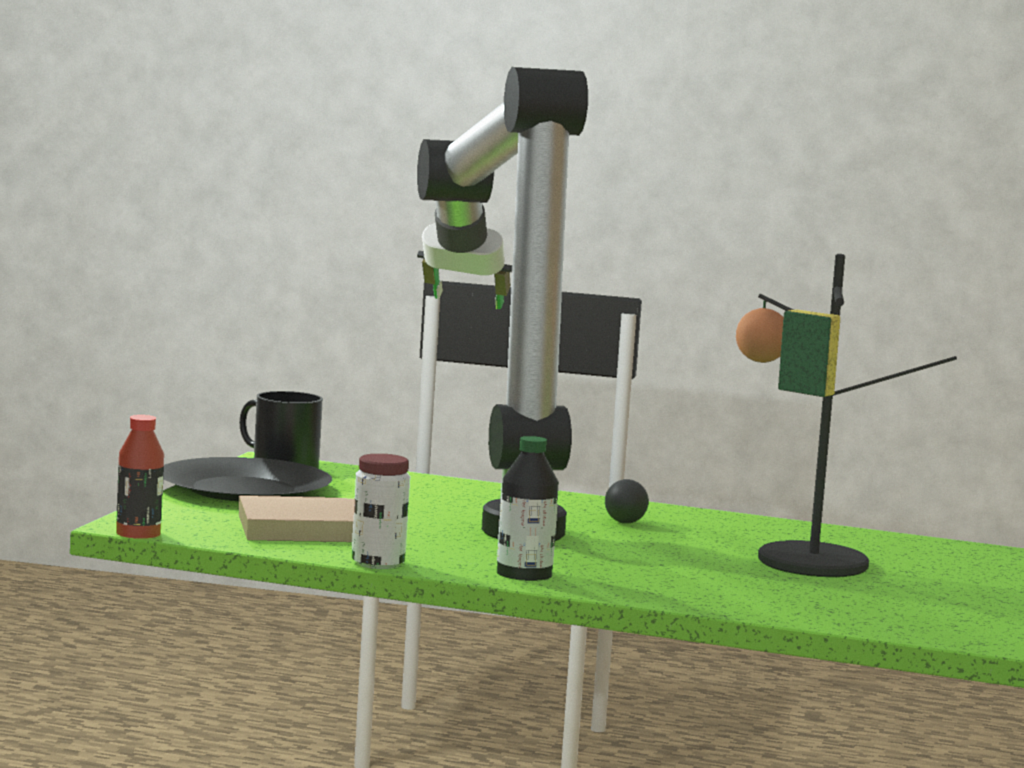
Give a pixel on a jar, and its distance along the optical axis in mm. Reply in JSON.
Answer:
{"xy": [381, 511], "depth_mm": 2736}

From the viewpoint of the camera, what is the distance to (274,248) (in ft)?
17.865

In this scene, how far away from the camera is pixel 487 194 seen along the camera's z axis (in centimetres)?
311.6

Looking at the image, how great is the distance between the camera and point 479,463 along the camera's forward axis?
214.00 inches

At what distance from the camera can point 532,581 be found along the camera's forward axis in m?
2.743

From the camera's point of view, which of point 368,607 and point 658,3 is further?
point 658,3

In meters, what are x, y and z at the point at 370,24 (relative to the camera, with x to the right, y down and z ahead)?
(-0.313, -0.795, 5.326)

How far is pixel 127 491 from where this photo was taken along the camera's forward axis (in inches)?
110.76

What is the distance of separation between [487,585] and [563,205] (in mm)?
495

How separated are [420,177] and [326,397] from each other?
2381mm

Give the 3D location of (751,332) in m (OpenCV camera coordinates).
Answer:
(0.288, -0.062, 2.900)

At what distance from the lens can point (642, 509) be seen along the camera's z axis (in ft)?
9.994

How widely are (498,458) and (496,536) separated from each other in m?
0.096

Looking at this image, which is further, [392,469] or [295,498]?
[295,498]

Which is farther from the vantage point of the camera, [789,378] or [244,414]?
[244,414]

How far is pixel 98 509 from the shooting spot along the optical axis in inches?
221.25

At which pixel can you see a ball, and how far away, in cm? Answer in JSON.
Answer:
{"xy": [626, 501], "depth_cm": 303.7}

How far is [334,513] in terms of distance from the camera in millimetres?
2899

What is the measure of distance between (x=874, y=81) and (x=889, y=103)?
5.7 centimetres
